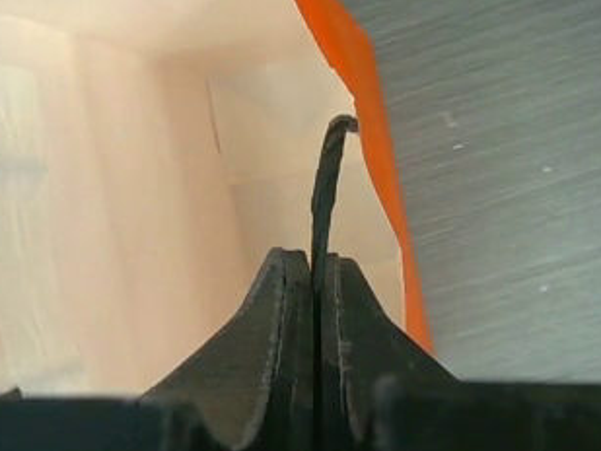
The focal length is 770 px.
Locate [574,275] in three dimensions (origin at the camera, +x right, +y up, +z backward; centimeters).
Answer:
(16.9, -3.0, -46.6)

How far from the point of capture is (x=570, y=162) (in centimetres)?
46.1

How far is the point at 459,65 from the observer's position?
18.46 inches

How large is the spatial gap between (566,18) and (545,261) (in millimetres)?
150

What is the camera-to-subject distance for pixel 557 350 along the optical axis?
471mm

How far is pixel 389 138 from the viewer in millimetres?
476

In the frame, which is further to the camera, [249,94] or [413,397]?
[249,94]

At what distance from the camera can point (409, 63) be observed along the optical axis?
474mm

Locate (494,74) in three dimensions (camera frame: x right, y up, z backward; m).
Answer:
(0.121, 0.094, -0.465)

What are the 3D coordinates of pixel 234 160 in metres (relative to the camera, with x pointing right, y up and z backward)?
(-0.039, 0.039, -0.456)

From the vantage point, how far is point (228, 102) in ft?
1.486

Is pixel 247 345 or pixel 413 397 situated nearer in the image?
pixel 413 397

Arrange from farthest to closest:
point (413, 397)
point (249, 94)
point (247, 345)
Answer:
point (249, 94) → point (247, 345) → point (413, 397)

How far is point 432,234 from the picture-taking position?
48.0cm

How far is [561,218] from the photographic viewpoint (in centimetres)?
46.5

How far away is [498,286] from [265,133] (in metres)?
0.173

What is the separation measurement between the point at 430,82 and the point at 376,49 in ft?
0.132

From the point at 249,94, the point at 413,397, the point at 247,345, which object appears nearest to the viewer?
the point at 413,397

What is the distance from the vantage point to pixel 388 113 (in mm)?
479

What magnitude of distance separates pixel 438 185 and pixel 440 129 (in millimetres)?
35

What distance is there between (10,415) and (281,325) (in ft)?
0.229

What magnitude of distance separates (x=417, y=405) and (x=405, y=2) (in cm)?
46.6
